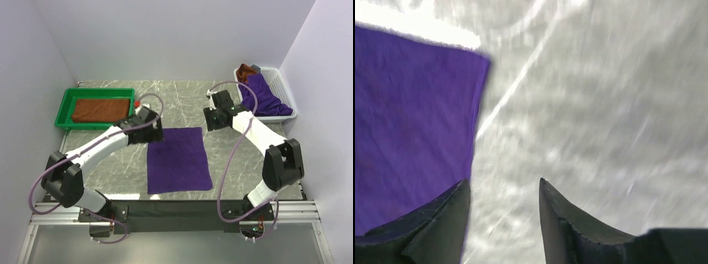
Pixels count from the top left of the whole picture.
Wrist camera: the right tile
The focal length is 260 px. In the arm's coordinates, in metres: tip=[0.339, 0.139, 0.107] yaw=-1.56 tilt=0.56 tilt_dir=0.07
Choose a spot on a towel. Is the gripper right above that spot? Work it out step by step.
Towel: pixel (384, 129)
Going straight down, the gripper lands at: (512, 140)
Error right in the image ≈ -0.121 m
Error up in the image ≈ 0.011 m
Image right, in the arm's axes = (cos(yaw), sin(yaw)) = (cos(-1.56), sin(-1.56)) = (0.011, -1.000)
Image up, in the arm's axes = (-sin(yaw), cos(yaw)) = (1.000, 0.011)
Move = error right × image right + error up × image up = -0.121 × (0.011, -1.000) + 0.011 × (1.000, 0.011) = (0.010, 0.121) m
Goal = tip + move = (0.339, 0.139) + (0.010, 0.121) = (0.349, 0.260) m
Length of the move = √(0.010² + 0.121²) = 0.121 m
Lined up (within 0.02 m)? 0.121 ≥ 0.02, so no
